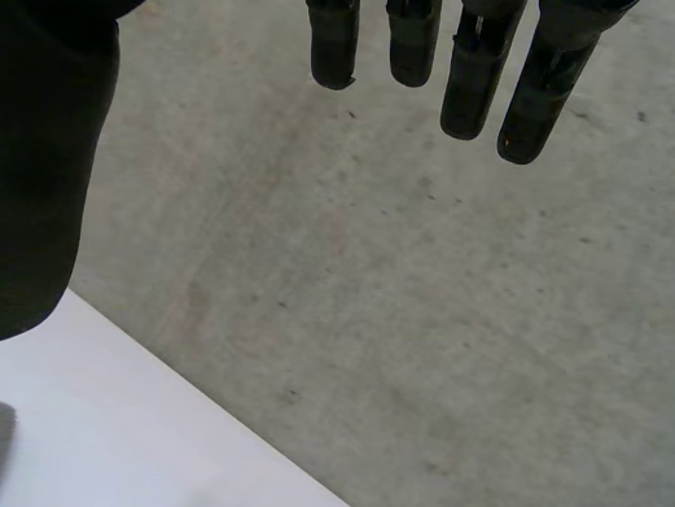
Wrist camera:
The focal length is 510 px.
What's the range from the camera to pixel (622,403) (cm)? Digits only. 60.7
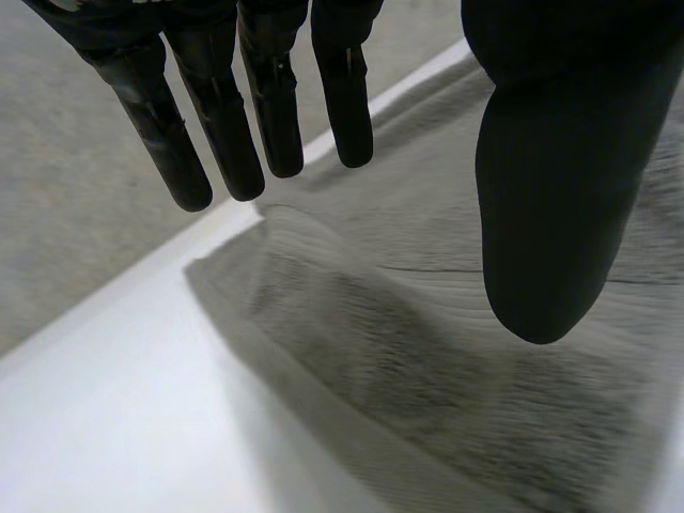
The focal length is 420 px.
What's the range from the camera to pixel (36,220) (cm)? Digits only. 58.3
